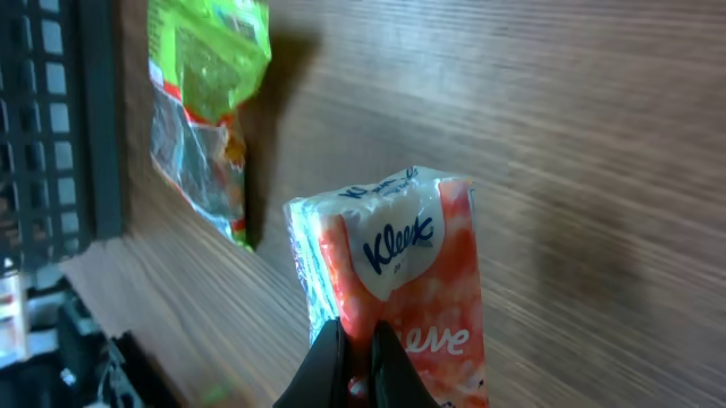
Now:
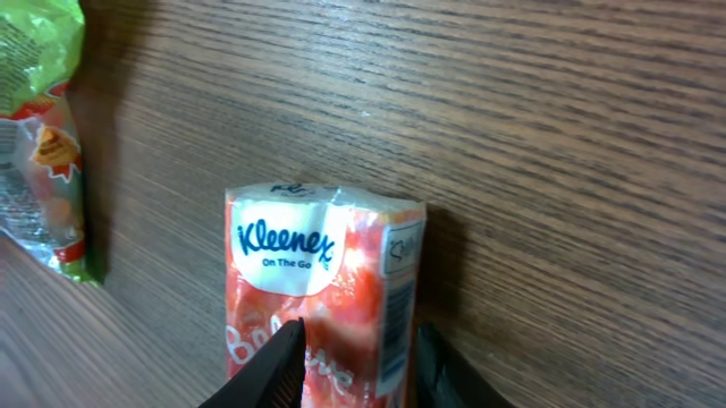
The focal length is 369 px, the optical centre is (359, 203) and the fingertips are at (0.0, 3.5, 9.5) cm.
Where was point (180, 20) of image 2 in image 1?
[337, 53]
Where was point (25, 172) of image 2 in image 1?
[219, 164]
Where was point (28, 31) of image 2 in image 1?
[235, 65]
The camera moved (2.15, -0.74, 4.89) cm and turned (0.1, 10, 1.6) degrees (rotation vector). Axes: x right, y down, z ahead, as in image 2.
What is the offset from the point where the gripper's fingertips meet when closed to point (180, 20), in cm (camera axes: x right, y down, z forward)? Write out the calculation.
In image 1: (337, 53)
Lens distortion: small
With the camera's turn undone = (337, 53) rotated by (-0.1, -10, -1.6) degrees = (267, 51)
Shift in x = 267 - 180 = 87 px
Pixels from centre = 267 - 359 = -92 px
Depth = (focal length * move right - pixels from centre * move ahead) / shift = (369 * 2.15 - (-92) * 4.89) / 87 = (793.35 - (-449.88)) / 87 = 1243.23 / 87 = 14.3 cm
Right of the camera = (x - centre x) * depth / focal length = (180 - 359) * 14.3 / 369 = -6.9 cm
Down from the camera = (y - centre y) * depth / focal length = (20 - 203) * 14.3 / 369 = -7.1 cm
From the fingertips = (right, down, depth) - fingertips = (-6.9, -7.1, 14.3) - (0.0, 3.5, 9.5) = (-6.9, -10.6, 4.8) cm
Between the fingers? no
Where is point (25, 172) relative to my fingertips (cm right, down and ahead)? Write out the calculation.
In image 1: (219, 164)
Lens distortion: small
With the camera's turn undone = (219, 164) rotated by (-0.1, -10, -1.6) degrees = (138, 166)
Shift in x = 138 - 25 = 113 px
Pixels from centre = 138 - 359 = -221 px
Depth = (focal length * move right - pixels from centre * move ahead) / shift = (369 * 2.15 - (-221) * 4.89) / 113 = (793.35 - (-1080.69)) / 113 = 1874.04 / 113 = 16.6 cm
Right of the camera ~ -15.2 cm
Down from the camera ~ -1.4 cm
From the fingertips = (right, down, depth) - fingertips = (-15.2, -1.4, 16.6) - (0.0, 3.5, 9.5) = (-15.2, -4.9, 7.1) cm
Between the fingers? no
